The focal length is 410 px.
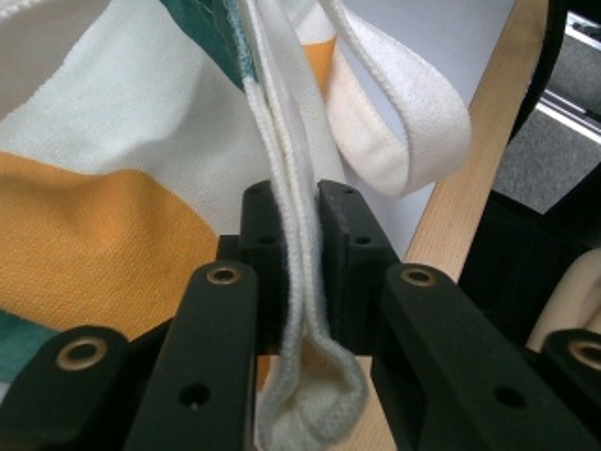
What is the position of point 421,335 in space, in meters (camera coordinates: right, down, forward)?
(0.018, 0.016, 0.062)

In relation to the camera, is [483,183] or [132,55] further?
[483,183]

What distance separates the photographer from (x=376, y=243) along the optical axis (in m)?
0.09

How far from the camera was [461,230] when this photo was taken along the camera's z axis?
8.24 inches

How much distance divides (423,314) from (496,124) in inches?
8.08

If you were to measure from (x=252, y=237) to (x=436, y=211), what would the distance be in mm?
143

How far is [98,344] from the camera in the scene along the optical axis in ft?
0.20

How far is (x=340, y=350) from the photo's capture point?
8.6 cm

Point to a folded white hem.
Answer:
(292, 141)

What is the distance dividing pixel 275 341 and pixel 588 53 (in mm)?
1565

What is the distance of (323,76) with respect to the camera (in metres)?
0.18

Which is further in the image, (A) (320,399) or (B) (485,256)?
(B) (485,256)

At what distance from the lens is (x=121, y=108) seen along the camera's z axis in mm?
156

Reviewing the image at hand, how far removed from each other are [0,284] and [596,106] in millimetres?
1452

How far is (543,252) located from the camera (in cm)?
32.6

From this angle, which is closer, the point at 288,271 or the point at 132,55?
the point at 288,271

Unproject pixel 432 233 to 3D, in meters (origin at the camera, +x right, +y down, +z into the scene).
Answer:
(0.063, 0.004, 0.200)

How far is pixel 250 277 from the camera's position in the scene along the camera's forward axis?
0.07 meters
